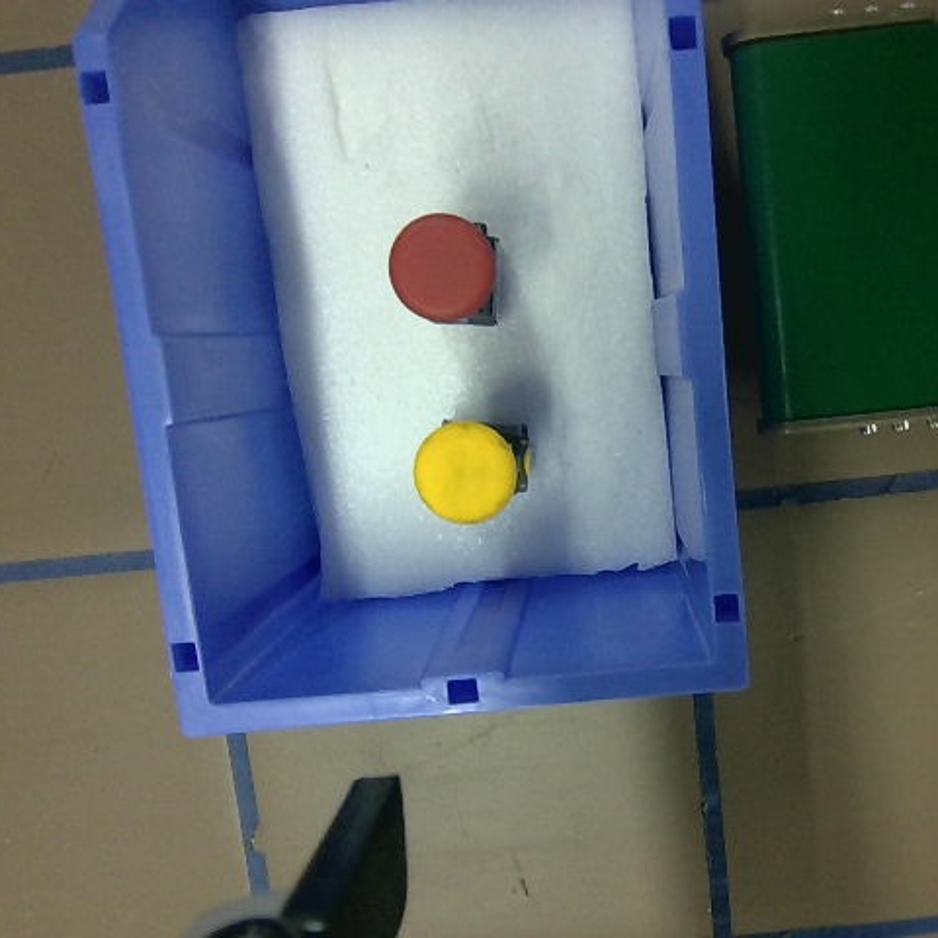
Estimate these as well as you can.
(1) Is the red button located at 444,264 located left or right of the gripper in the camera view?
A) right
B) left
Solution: B)
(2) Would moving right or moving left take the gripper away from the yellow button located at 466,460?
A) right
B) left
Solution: A)
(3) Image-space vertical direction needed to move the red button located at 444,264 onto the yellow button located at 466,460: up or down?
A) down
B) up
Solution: A)
